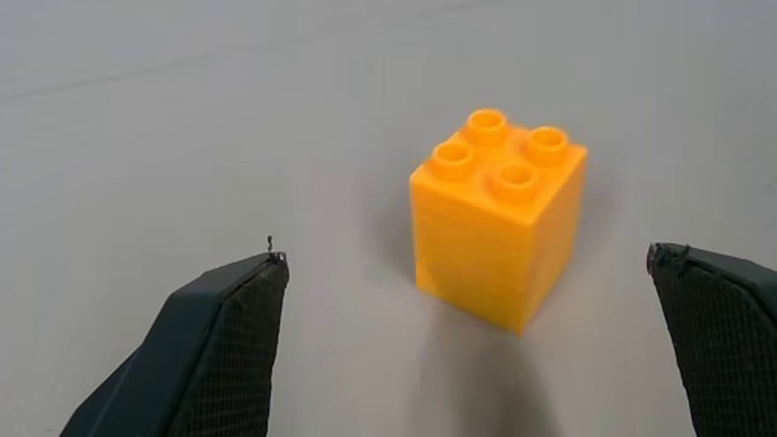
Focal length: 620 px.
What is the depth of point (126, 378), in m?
0.06
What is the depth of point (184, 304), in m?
0.07
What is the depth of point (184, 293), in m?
0.08
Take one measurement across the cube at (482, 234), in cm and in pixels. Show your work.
True span ≈ 4.9 cm
Edges: (450, 302), (533, 129)
Span in pixels = sqrt((533 - 450)^2 + (302 - 129)^2) = 192 px
